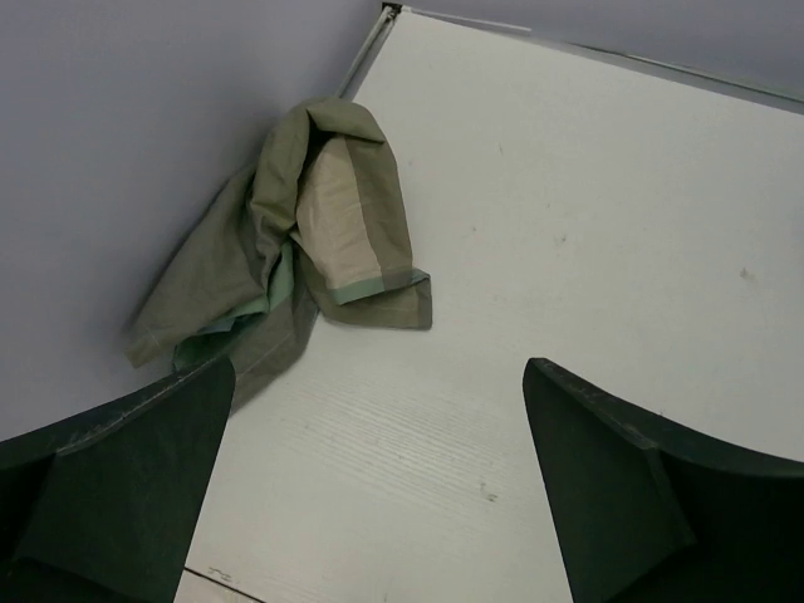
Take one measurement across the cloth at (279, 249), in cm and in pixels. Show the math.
True size ≈ 23.2 cm
Edges: (145, 304), (401, 201)
Size in the image = √((401 - 145)² + (304 - 201)²) = 276 px
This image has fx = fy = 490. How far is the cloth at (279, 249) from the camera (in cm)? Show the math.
Distance = focal length · true size / size in the image = 490 · 23.2 / 276 = 41.2 cm
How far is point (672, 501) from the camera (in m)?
0.069
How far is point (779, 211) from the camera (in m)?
0.528
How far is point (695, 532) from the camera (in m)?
0.064
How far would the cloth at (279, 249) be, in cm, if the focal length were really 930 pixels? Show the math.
Distance = focal length · true size / size in the image = 930 · 23.2 / 276 = 78.2 cm
